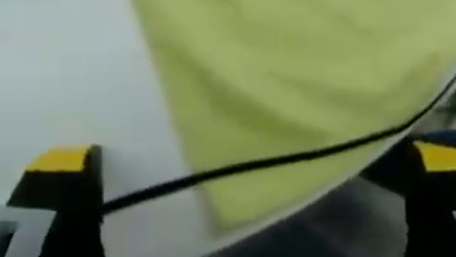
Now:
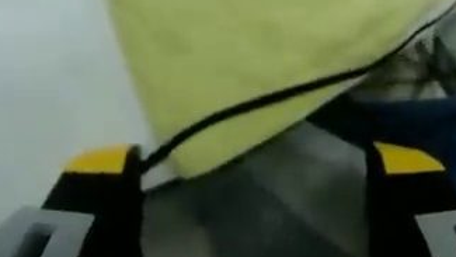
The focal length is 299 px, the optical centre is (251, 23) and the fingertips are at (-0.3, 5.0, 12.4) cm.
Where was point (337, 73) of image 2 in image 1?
[381, 128]
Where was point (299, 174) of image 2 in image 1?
[349, 234]
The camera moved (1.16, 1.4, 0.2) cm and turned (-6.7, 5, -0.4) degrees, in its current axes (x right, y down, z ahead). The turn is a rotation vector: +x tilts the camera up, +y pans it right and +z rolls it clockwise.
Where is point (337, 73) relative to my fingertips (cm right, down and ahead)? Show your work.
Match in image 1: (381, 128)
Lens distortion: too large to triangulate
Depth ≈ 18.1 cm
Right of the camera ≈ 5.4 cm
Down from the camera ≈ 3.2 cm
Offset = (right, down, depth) − fingertips = (5.4, 3.2, 18.1) − (-0.3, 5.0, 12.4) = (5.7, -1.8, 5.7) cm
Between the fingers? no
